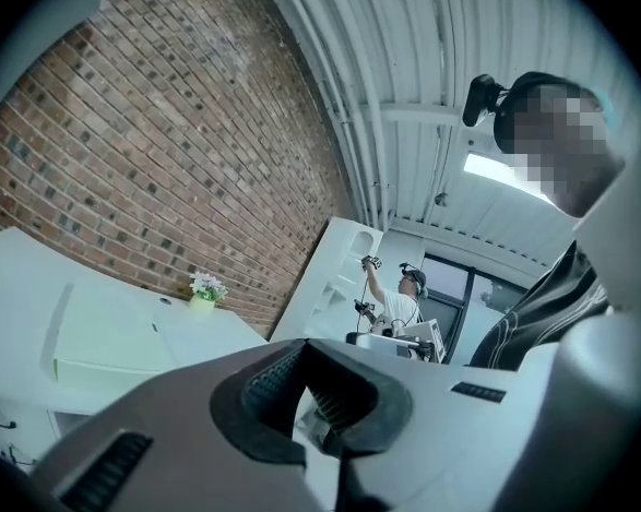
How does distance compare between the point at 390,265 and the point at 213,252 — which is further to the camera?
the point at 390,265

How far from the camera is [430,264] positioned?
8.491 feet

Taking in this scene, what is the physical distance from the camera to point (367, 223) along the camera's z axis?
102.97 inches

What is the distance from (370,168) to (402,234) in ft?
4.804

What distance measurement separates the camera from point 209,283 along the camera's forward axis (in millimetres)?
700

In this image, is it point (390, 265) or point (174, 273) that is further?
point (390, 265)

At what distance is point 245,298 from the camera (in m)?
1.087

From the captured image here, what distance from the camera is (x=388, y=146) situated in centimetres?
167.4

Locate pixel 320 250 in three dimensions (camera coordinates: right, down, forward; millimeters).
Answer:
(0, -53, 1594)

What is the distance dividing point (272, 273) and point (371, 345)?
46.90 inches

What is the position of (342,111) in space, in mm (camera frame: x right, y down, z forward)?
(208, -1247, 1159)

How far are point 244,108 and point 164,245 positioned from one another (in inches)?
32.15

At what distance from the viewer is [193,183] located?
60.5 centimetres

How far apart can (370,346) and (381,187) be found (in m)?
1.984

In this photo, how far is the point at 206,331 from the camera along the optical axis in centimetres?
56.5

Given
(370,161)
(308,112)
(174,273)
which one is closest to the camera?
(174,273)

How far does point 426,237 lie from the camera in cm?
246.6

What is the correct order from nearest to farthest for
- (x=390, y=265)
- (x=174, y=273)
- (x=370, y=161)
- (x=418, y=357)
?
1. (x=418, y=357)
2. (x=174, y=273)
3. (x=370, y=161)
4. (x=390, y=265)

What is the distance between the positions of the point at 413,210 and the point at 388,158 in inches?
39.50

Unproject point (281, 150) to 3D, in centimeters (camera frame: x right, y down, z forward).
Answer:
(-25.5, -71.5, 97.6)

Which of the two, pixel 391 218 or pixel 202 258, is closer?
pixel 202 258

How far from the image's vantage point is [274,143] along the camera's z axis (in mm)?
912

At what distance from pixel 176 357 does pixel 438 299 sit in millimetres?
3093
